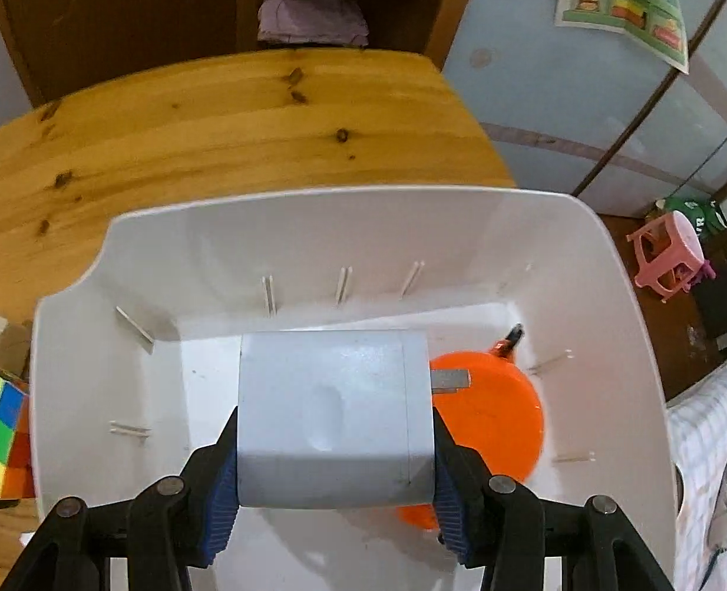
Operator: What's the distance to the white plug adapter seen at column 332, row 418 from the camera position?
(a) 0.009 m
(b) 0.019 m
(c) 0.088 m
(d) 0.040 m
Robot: c
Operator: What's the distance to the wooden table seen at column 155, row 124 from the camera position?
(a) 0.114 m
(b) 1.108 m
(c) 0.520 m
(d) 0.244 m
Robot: d
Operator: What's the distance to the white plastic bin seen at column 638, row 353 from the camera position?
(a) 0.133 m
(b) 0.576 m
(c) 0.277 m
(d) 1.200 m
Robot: a
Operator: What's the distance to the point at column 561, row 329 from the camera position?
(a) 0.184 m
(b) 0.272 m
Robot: a
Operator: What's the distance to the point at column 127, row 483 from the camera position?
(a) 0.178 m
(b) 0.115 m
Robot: b
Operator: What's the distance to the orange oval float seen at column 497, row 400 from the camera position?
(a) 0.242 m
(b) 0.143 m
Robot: b
